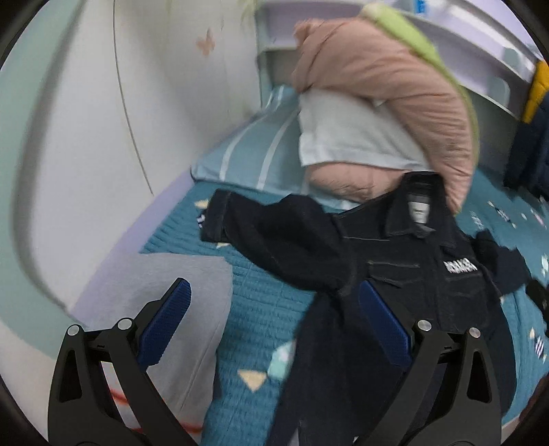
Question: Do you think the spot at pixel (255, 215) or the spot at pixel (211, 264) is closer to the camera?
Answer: The spot at pixel (211, 264) sits closer.

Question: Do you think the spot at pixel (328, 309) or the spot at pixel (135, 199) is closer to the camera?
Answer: The spot at pixel (328, 309) sits closer.

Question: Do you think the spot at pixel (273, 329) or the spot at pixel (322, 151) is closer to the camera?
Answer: The spot at pixel (273, 329) sits closer.

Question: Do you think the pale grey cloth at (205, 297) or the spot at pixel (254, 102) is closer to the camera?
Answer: The pale grey cloth at (205, 297) sits closer.

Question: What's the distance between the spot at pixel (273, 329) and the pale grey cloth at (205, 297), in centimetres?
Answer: Estimated: 11.0 centimetres.

